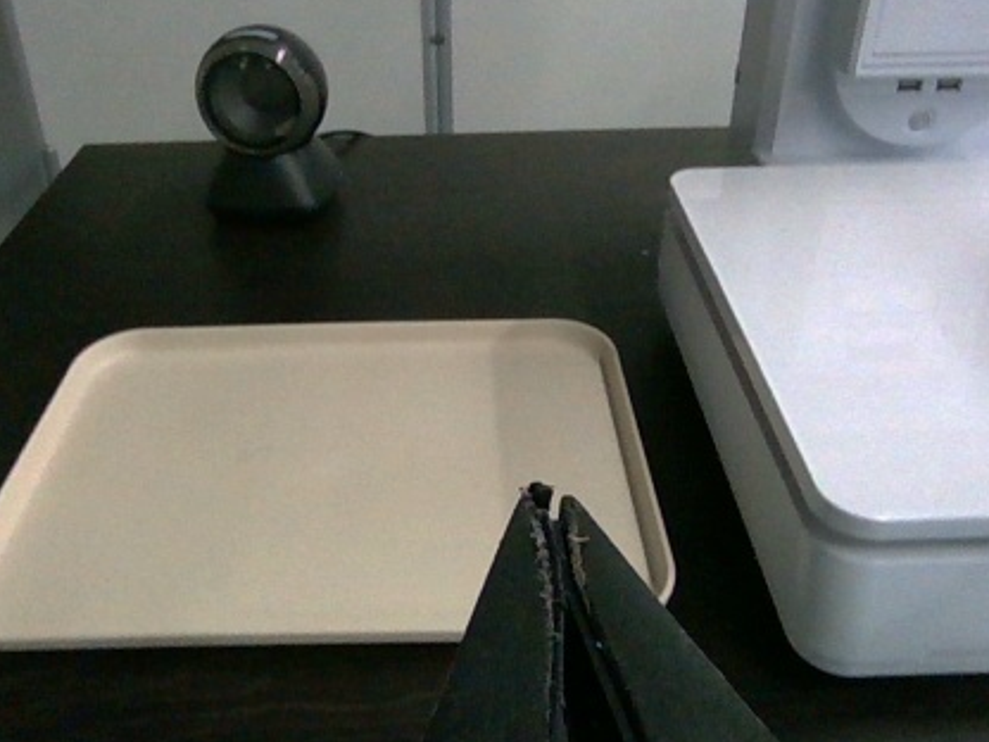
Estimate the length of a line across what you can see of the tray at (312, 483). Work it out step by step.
Actual size ≈ 30.4 cm
Opposite edges: (1, 489), (647, 477)
Size in pixels = √((647 − 1)² + (489 − 477)²) = 646 px
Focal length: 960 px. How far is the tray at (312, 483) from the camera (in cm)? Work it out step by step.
Depth = focal length × actual size ÷ size in pixels = 960 × 30.4 ÷ 646 = 45.2 cm
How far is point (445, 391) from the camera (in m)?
0.517
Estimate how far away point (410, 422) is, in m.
0.496
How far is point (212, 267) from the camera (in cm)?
64.9
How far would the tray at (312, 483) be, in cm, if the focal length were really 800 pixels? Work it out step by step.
Depth = focal length × actual size ÷ size in pixels = 800 × 30.4 ÷ 646 = 37.6 cm
